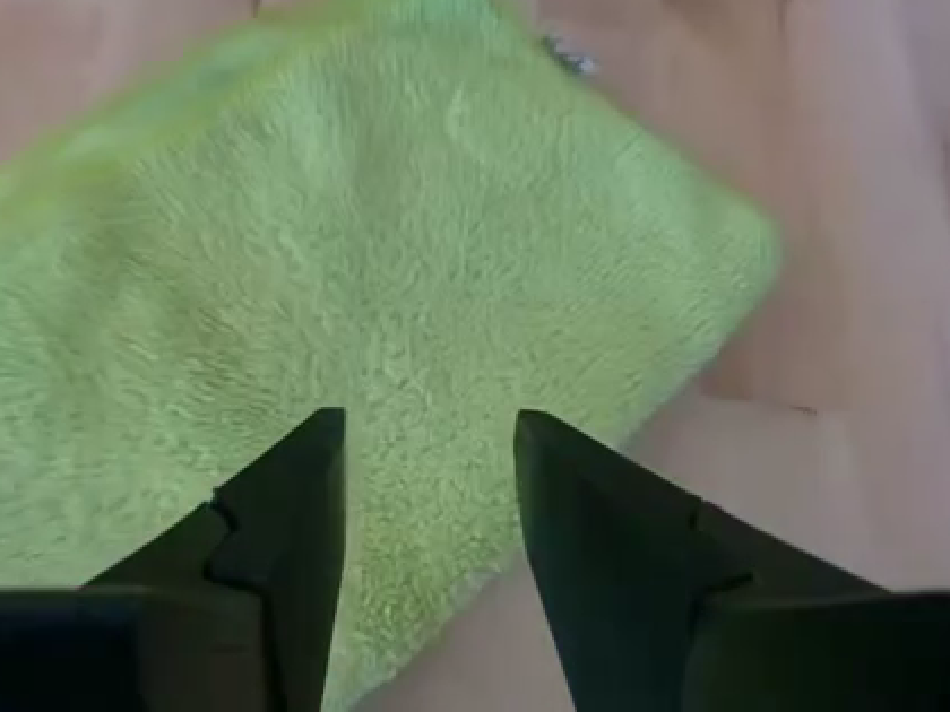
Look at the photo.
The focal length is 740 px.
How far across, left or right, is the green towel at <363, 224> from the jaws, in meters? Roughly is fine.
0.01 meters left
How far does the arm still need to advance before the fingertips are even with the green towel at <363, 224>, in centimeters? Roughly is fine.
10 centimeters
